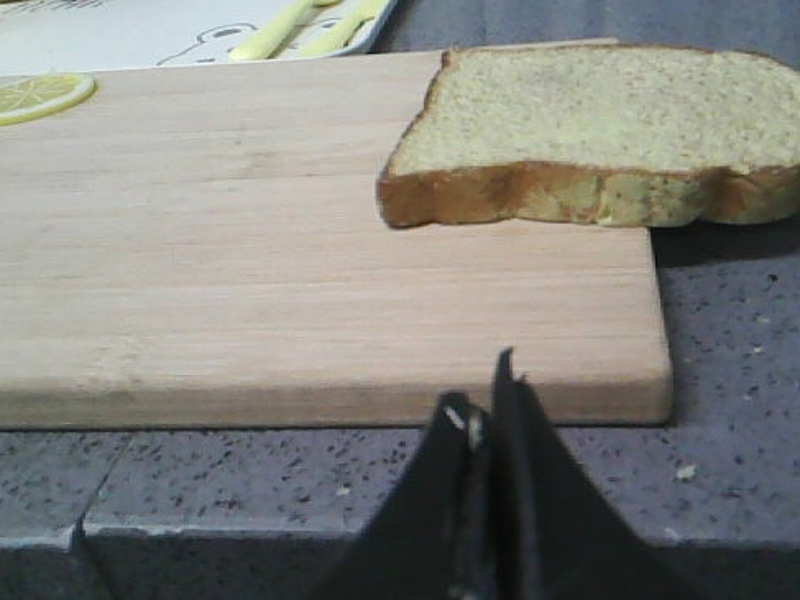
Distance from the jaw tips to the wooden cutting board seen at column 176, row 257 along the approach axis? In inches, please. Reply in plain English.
Depth-wise, along the approach, the wooden cutting board seen at column 176, row 257 lies in front of the fingers by 5.5 in.
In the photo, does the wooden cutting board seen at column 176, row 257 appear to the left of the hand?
Yes
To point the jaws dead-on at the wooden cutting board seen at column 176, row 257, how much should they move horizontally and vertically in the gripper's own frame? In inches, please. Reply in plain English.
To center the wooden cutting board seen at column 176, row 257 on the tool axis, the gripper moves 3.9 in to the left and 1.1 in down.
